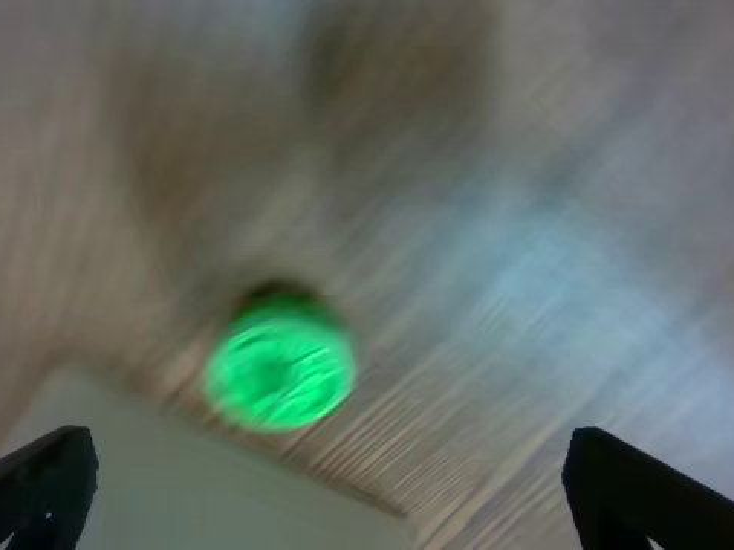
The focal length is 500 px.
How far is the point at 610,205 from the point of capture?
0.584 ft

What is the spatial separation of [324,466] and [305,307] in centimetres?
9.0

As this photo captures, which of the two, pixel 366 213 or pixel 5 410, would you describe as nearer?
pixel 366 213

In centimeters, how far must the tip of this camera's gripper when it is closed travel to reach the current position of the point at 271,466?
14.2

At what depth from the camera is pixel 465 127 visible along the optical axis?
158 mm

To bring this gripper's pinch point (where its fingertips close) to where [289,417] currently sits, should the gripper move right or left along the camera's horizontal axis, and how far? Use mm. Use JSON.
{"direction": "left", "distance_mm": 19}

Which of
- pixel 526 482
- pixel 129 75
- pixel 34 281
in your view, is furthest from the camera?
pixel 526 482

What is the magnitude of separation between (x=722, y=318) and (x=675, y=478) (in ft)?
0.551

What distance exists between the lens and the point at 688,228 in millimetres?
187

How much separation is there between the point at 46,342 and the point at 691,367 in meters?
0.261

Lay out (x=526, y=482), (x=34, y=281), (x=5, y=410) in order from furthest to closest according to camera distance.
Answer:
(x=526, y=482), (x=5, y=410), (x=34, y=281)

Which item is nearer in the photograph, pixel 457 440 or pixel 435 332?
pixel 435 332

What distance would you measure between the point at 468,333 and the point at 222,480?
0.427ft

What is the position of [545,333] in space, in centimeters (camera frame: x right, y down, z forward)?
(7.0, 2.3, 20.2)

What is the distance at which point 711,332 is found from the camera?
0.697 ft

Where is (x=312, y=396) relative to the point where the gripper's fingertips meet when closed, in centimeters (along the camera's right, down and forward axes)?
(-1.0, 0.8, 7.8)

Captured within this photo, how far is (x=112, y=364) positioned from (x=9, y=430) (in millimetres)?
60

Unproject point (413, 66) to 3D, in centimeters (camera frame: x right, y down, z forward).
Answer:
(1.3, -6.1, 14.7)

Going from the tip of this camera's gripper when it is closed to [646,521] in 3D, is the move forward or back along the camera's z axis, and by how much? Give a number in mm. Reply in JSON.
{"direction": "back", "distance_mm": 19}

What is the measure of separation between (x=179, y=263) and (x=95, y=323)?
0.042 meters

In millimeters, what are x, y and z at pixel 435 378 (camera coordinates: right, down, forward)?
(27, 42, 206)

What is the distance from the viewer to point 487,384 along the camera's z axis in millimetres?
211

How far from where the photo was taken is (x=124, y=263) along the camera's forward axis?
164 millimetres

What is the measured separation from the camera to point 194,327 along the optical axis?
0.180m

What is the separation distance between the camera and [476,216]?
0.567 ft

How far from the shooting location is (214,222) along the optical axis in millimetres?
162
